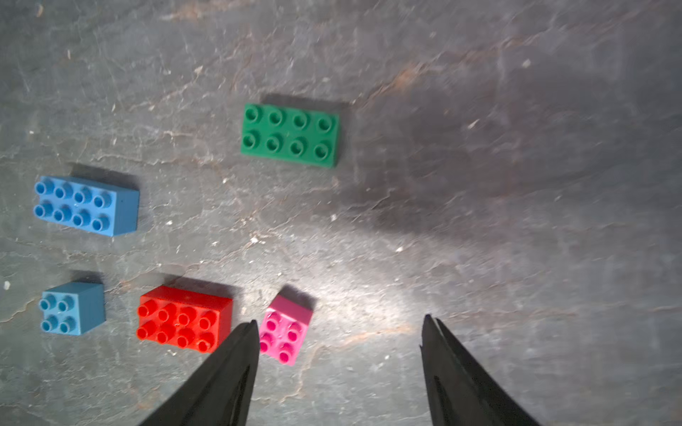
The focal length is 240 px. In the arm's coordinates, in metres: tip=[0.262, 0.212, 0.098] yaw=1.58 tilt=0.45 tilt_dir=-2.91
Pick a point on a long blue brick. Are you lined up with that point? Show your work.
Long blue brick: pixel (86, 205)
Where the gripper would land: (355, 276)
Error right in the picture ~ -0.200 m
Error up in the picture ~ 0.048 m
Picture right, in the arm's axes = (cos(yaw), sin(yaw)) = (cos(1.58), sin(1.58)) = (-0.009, 1.000)
Picture up, in the arm's axes = (-sin(yaw), cos(yaw)) = (-1.000, -0.009)
Move = error right * picture right + error up * picture up = -0.200 * (-0.009, 1.000) + 0.048 * (-1.000, -0.009) = (-0.046, -0.200) m
New position = tip + move = (0.262, 0.212) + (-0.046, -0.200) = (0.216, 0.012) m
Distance to move = sqrt((-0.046)**2 + (-0.200)**2) = 0.205 m
Lined up (within 0.02 m)? 0.205 >= 0.02, so no
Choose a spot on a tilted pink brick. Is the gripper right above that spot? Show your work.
Tilted pink brick: pixel (286, 333)
Where the gripper would land: (355, 276)
Error right in the picture ~ -0.047 m
Error up in the picture ~ -0.034 m
Picture right, in the arm's axes = (cos(yaw), sin(yaw)) = (cos(1.58), sin(1.58)) = (-0.009, 1.000)
Picture up, in the arm's axes = (-sin(yaw), cos(yaw)) = (-1.000, -0.009)
Move = error right * picture right + error up * picture up = -0.047 * (-0.009, 1.000) + (-0.034) * (-1.000, -0.009) = (0.034, -0.047) m
New position = tip + move = (0.262, 0.212) + (0.034, -0.047) = (0.296, 0.165) m
Distance to move = sqrt(0.034**2 + (-0.047)**2) = 0.058 m
Lined up (within 0.02 m)? 0.058 >= 0.02, so no
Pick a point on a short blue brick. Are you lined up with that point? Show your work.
Short blue brick: pixel (72, 308)
Where the gripper would land: (355, 276)
Error right in the picture ~ -0.220 m
Error up in the picture ~ -0.028 m
Picture right, in the arm's axes = (cos(yaw), sin(yaw)) = (cos(1.58), sin(1.58)) = (-0.009, 1.000)
Picture up, in the arm's axes = (-sin(yaw), cos(yaw)) = (-1.000, -0.009)
Move = error right * picture right + error up * picture up = -0.220 * (-0.009, 1.000) + (-0.028) * (-1.000, -0.009) = (0.030, -0.220) m
New position = tip + move = (0.262, 0.212) + (0.030, -0.220) = (0.292, -0.008) m
Distance to move = sqrt(0.030**2 + (-0.220)**2) = 0.222 m
Lined up (within 0.02 m)? 0.222 >= 0.02, so no
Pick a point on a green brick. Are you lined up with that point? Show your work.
Green brick: pixel (290, 134)
Where the gripper would land: (355, 276)
Error right in the picture ~ -0.043 m
Error up in the picture ~ 0.093 m
Picture right, in the arm's axes = (cos(yaw), sin(yaw)) = (cos(1.58), sin(1.58)) = (-0.009, 1.000)
Picture up, in the arm's axes = (-sin(yaw), cos(yaw)) = (-1.000, -0.009)
Move = error right * picture right + error up * picture up = -0.043 * (-0.009, 1.000) + 0.093 * (-1.000, -0.009) = (-0.093, -0.044) m
New position = tip + move = (0.262, 0.212) + (-0.093, -0.044) = (0.169, 0.168) m
Distance to move = sqrt((-0.093)**2 + (-0.044)**2) = 0.103 m
Lined up (within 0.02 m)? 0.103 >= 0.02, so no
